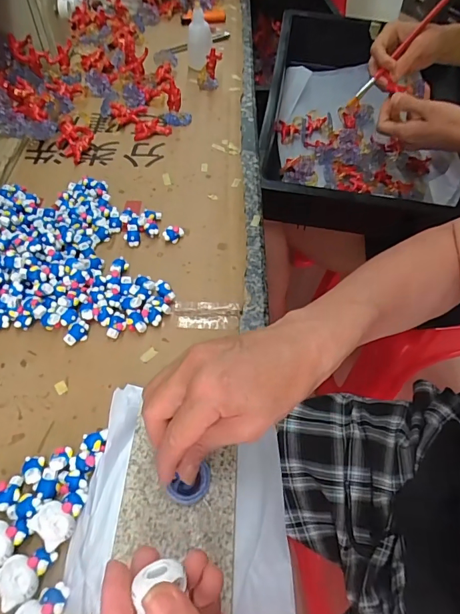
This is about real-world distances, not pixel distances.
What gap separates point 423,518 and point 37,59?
69.6 centimetres

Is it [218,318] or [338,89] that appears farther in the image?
[338,89]

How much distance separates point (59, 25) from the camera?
59.9 centimetres

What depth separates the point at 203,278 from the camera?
0.41 metres

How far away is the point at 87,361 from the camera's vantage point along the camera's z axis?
357 millimetres

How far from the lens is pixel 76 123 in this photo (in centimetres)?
53.4

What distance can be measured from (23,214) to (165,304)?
0.626ft

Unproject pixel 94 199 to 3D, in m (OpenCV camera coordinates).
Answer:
(-0.148, -0.118, 0.456)

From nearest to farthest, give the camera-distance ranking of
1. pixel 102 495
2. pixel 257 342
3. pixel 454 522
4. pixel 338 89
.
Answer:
pixel 257 342 → pixel 102 495 → pixel 454 522 → pixel 338 89

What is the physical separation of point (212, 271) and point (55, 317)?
0.492ft

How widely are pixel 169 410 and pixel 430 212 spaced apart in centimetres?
45.9

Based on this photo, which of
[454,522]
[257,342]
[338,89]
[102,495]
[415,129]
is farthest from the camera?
[338,89]

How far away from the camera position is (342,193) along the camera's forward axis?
546 mm

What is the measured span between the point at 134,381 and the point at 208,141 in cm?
33.9

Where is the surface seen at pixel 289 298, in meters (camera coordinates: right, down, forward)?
(0.197, -0.027, 1.394)

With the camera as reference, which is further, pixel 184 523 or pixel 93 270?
pixel 93 270

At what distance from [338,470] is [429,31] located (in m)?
0.56

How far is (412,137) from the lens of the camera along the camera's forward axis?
0.53 meters

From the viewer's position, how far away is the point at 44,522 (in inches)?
10.70

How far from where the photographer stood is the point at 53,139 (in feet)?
1.74

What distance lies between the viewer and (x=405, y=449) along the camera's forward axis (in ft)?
1.37

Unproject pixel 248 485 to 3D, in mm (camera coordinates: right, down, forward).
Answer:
(12, 121, 292)

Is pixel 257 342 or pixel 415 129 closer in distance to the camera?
pixel 257 342
